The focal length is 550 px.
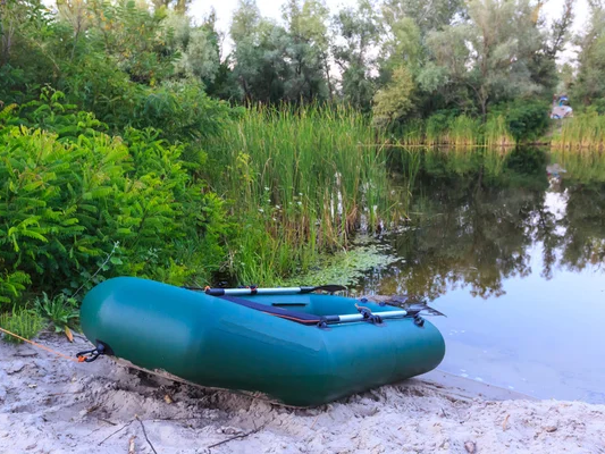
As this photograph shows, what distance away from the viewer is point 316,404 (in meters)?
2.44

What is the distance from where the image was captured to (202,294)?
7.45 feet

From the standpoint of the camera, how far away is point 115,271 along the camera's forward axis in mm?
3345

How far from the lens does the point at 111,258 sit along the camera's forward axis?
324 cm

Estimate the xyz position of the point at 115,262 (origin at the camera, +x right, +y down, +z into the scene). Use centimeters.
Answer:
(-109, 21, 320)

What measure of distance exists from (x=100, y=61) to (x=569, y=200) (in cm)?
921

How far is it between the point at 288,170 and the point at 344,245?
1.15 metres

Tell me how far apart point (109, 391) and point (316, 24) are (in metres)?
26.8

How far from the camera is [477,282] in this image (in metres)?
5.52

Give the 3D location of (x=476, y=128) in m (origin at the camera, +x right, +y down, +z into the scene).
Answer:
(8.11, -4.59, 25.86)

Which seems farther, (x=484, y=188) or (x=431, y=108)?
(x=431, y=108)

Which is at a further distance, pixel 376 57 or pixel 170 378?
pixel 376 57

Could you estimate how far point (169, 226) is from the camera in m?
4.10

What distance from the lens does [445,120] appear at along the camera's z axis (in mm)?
26972

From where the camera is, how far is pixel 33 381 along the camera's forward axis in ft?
7.81

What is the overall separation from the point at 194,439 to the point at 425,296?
338cm

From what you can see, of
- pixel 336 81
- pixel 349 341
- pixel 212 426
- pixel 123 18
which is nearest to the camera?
pixel 212 426

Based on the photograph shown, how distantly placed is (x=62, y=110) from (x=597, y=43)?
31.6m

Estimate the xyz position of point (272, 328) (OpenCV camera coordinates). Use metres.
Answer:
(-0.12, 0.42, 2.29)

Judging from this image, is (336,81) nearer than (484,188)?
No

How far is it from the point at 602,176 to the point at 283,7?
20.1 metres

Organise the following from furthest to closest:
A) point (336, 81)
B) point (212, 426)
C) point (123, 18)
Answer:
point (336, 81), point (123, 18), point (212, 426)

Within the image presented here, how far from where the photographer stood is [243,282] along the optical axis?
4901 millimetres
